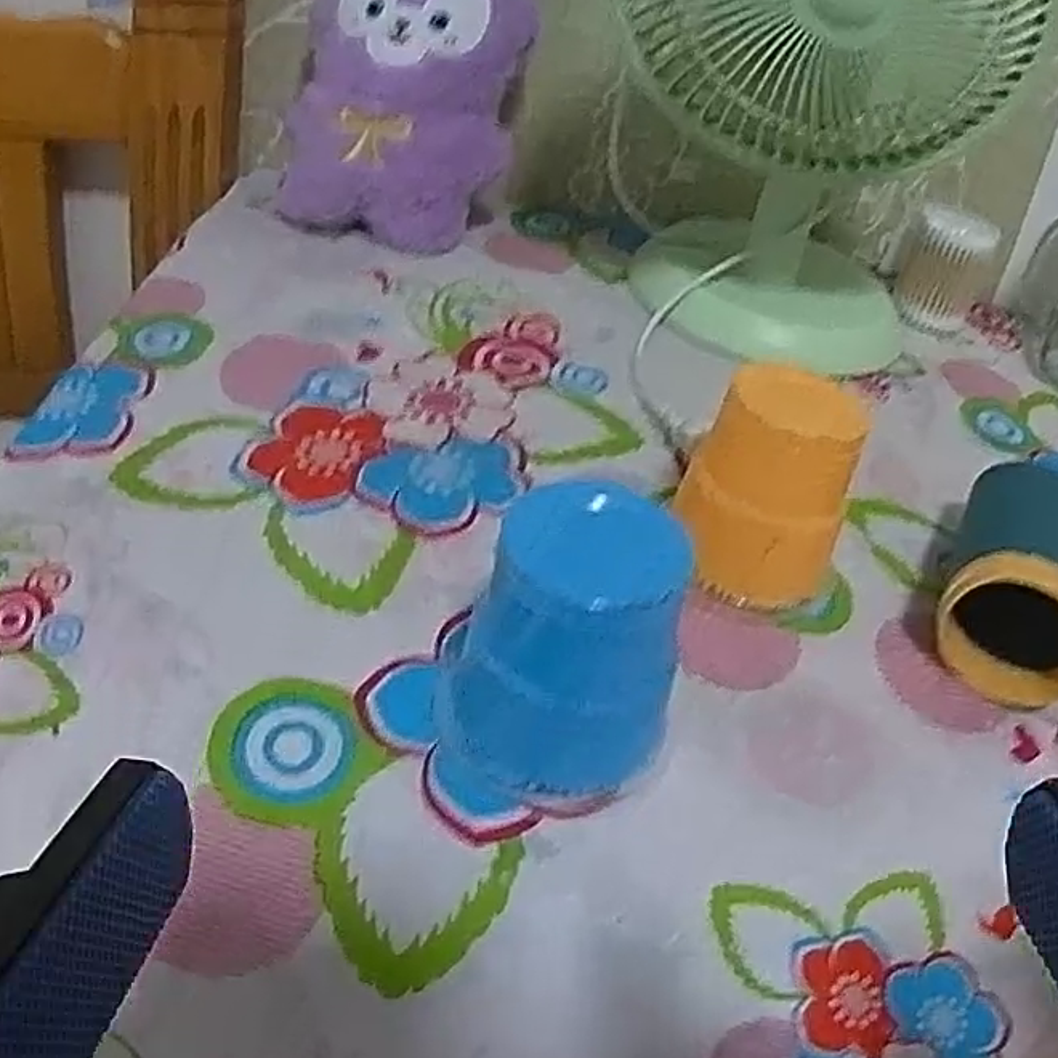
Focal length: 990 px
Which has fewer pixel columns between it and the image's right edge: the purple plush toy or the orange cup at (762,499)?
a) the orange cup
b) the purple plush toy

a

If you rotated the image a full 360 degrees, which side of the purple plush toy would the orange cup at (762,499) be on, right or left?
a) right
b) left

a

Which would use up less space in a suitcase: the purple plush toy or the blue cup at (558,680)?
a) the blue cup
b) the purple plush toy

a

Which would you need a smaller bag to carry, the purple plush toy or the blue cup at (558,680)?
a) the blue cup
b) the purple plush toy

a

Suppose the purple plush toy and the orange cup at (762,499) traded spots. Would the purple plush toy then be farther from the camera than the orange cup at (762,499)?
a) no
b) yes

a

